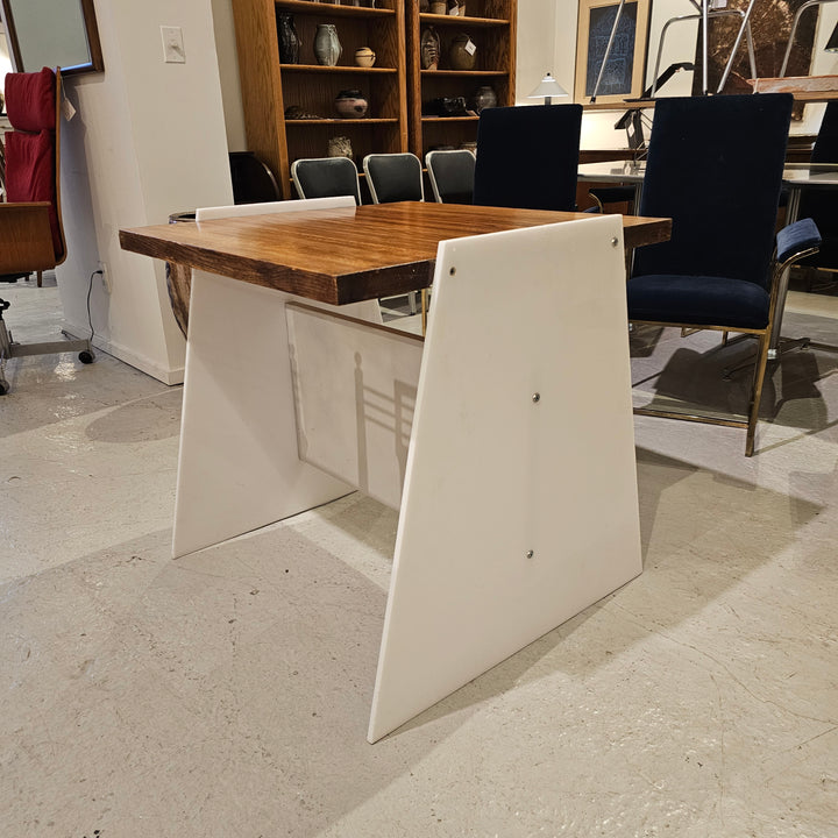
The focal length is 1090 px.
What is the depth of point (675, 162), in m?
2.79
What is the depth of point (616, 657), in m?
1.96
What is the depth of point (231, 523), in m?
2.29
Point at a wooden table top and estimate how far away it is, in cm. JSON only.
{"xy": [343, 243], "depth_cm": 186.8}
